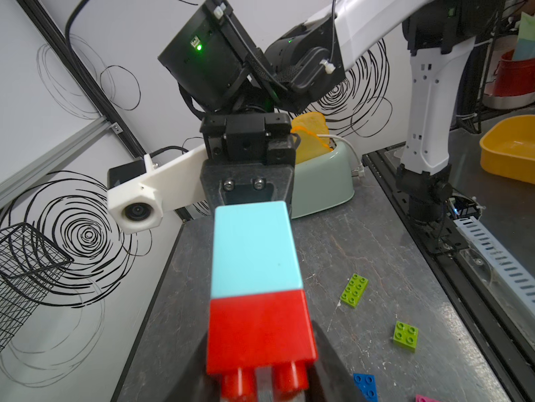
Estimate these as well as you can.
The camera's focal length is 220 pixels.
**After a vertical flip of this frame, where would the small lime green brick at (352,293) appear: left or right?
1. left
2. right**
2

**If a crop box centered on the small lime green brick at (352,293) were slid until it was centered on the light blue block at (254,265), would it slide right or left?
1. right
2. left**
2

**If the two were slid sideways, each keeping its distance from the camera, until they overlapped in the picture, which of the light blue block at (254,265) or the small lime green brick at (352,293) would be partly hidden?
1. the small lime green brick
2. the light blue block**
1

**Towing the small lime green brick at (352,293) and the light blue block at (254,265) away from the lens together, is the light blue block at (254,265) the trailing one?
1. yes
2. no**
1

